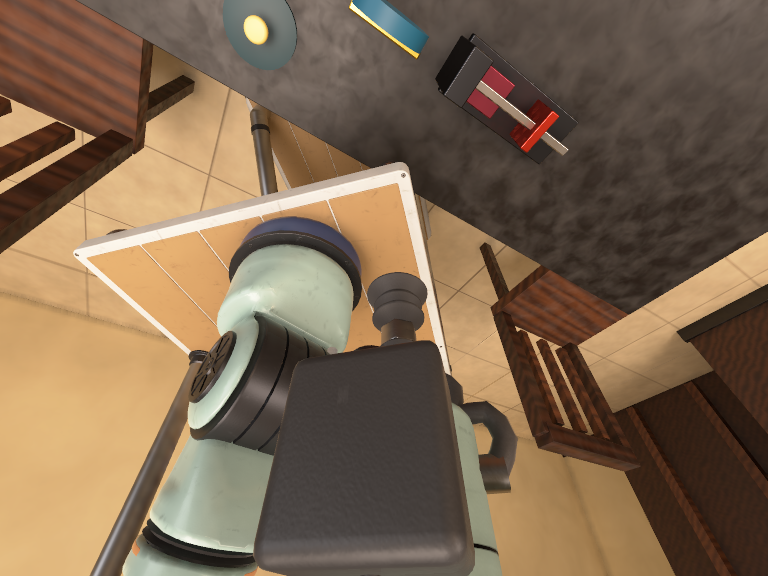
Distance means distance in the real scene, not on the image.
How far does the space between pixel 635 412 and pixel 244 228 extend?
135.55 inches

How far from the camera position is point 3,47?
70.7cm

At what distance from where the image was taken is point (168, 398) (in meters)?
1.928

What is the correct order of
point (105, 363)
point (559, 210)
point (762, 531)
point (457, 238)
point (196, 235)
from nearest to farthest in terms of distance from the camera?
1. point (196, 235)
2. point (559, 210)
3. point (457, 238)
4. point (105, 363)
5. point (762, 531)

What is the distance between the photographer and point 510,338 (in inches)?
48.02

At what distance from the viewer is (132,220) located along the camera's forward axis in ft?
5.001

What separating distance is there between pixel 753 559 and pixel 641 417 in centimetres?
93.9

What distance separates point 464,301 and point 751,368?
5.231 feet

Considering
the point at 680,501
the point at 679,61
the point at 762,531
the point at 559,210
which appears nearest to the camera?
the point at 679,61

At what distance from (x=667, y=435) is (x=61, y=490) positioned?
3863 mm

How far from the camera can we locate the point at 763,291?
1860 mm

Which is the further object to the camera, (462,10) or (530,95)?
(530,95)

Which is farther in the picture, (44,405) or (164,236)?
(44,405)

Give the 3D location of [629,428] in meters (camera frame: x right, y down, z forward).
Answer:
(2.115, 1.210, 2.823)

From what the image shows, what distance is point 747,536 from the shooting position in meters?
2.063

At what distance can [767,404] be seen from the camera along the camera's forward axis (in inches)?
67.11

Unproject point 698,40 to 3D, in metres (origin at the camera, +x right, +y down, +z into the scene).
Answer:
(0.442, -0.348, 0.461)

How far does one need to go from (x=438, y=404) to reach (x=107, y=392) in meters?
2.377

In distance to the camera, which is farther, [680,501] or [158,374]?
[680,501]

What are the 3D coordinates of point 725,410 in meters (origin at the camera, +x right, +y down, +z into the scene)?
(2.453, 0.880, 2.355)

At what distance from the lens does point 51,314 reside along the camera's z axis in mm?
1888

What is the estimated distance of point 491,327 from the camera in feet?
6.896

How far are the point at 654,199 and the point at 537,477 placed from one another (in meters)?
3.276
